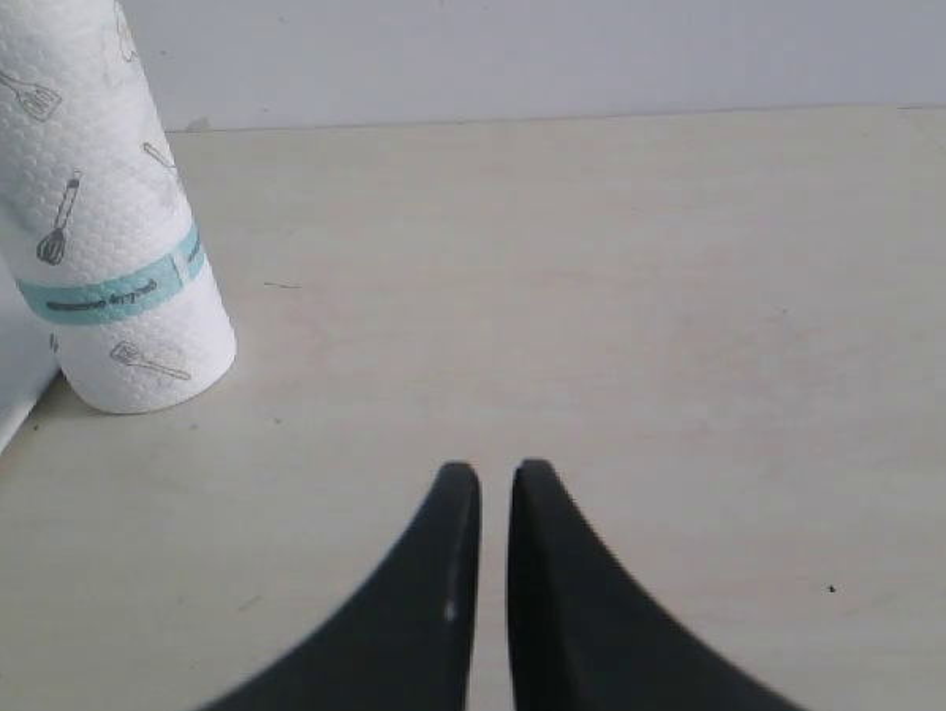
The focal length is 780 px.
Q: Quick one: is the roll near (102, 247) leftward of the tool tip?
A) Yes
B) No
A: A
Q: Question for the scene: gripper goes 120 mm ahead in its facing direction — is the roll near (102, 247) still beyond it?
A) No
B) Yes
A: B
